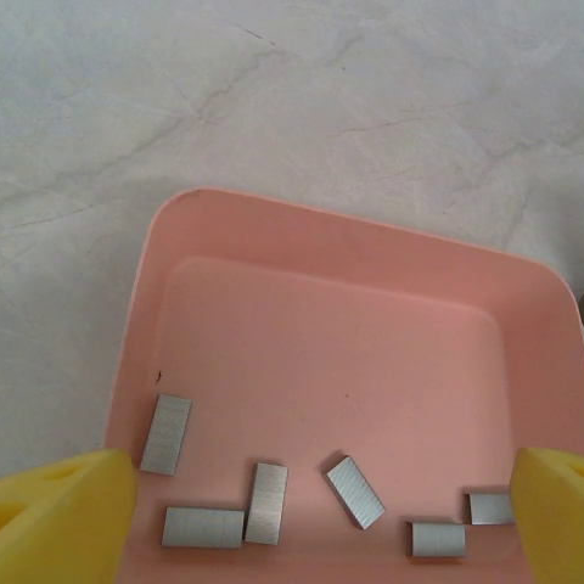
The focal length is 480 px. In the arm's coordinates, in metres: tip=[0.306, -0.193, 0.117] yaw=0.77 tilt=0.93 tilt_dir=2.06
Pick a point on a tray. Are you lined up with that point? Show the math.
Tray: at (351, 330)
Going straight down, the gripper lands at: (230, 491)
Error right in the image ~ 0.048 m
Error up in the image ~ 0.067 m
Image right, in the arm's axes = (cos(yaw), sin(yaw)) = (cos(0.77), sin(0.77)) = (0.718, 0.696)
Image up, in the arm's axes = (-sin(yaw), cos(yaw)) = (-0.696, 0.718)
Move = error right * image right + error up * image up = 0.048 * (0.718, 0.696) + 0.067 * (-0.696, 0.718) = (-0.012, 0.082) m
New position = tip + move = (0.306, -0.193) + (-0.012, 0.082) = (0.294, -0.111) m
Length of the move = sqrt((-0.012)**2 + 0.082**2) = 0.083 m
Lined up (within 0.02 m)? 0.083 >= 0.02, so no
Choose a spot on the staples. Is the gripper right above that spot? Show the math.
Staples: at (353, 493)
Going straight down, the gripper lands at: (230, 491)
Error right in the image ~ 0.047 m
Error up in the image ~ -0.001 m
Image right, in the arm's axes = (cos(yaw), sin(yaw)) = (cos(0.77), sin(0.77)) = (0.718, 0.696)
Image up, in the arm's axes = (-sin(yaw), cos(yaw)) = (-0.696, 0.718)
Move = error right * image right + error up * image up = 0.047 * (0.718, 0.696) + (-0.001) * (-0.696, 0.718) = (0.034, 0.032) m
New position = tip + move = (0.306, -0.193) + (0.034, 0.032) = (0.340, -0.161) m
Length of the move = sqrt(0.034**2 + 0.032**2) = 0.047 m
Lined up (within 0.02 m)? 0.047 >= 0.02, so no
